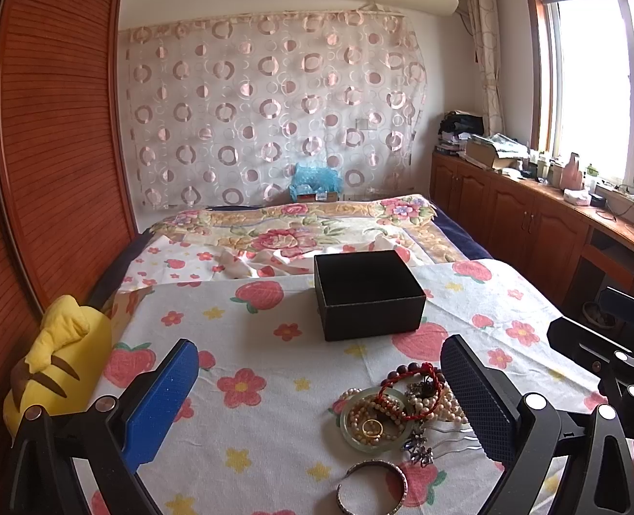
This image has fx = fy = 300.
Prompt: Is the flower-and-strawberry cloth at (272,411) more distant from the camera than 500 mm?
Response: No.

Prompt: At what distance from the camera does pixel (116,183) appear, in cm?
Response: 106.1 cm.

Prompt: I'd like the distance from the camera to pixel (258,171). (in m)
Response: 2.117 m.

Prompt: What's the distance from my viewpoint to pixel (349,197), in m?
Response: 2.284 m.

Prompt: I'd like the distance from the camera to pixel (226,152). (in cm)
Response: 200.8 cm.

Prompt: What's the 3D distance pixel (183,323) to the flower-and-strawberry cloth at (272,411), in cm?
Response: 19.8 cm.

